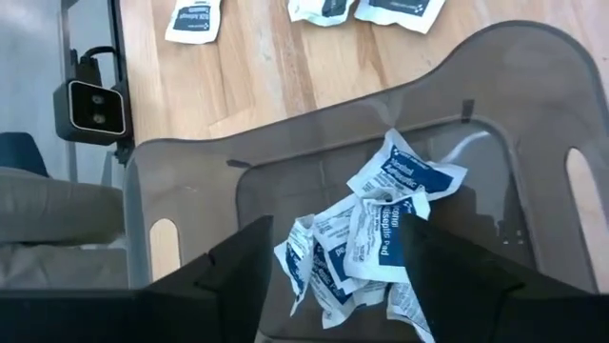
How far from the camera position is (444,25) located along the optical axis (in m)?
0.172

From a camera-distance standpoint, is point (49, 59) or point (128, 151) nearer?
point (128, 151)

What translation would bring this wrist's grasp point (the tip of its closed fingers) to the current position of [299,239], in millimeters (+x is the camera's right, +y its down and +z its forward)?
(-13, 18, 64)

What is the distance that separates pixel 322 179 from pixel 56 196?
31.50 inches

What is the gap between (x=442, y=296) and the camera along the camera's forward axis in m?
0.078

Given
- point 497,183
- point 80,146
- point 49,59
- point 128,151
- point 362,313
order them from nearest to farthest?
point 497,183, point 362,313, point 128,151, point 80,146, point 49,59

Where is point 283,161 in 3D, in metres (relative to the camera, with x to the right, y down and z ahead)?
(-0.015, -0.009, 0.213)

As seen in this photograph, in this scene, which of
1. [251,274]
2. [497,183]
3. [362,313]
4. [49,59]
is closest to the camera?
[251,274]

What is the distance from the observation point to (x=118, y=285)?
2.500 feet

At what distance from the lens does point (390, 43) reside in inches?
7.27

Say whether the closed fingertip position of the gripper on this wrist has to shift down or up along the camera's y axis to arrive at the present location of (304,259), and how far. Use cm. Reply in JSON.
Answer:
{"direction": "down", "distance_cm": 2.8}

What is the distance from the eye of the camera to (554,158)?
0.146 meters

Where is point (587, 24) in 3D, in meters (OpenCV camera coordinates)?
(0.133, -0.070, 0.144)

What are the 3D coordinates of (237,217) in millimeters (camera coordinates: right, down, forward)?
(-49, 32, 226)

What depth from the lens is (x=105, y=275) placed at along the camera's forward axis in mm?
740

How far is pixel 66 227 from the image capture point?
29.14 inches

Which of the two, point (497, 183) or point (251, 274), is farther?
point (497, 183)

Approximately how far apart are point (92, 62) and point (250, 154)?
0.665 feet

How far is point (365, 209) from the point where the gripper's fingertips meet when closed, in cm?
6.5

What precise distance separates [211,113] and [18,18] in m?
2.831

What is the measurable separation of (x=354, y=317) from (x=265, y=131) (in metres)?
0.119

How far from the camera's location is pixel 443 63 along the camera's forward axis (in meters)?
0.109

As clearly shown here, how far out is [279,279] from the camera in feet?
0.677

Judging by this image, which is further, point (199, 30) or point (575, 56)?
point (199, 30)

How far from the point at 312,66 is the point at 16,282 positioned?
75.6cm

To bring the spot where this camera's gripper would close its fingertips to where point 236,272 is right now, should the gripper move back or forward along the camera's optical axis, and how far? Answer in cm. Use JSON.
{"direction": "back", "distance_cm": 4.3}

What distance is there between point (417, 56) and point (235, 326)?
17.0cm
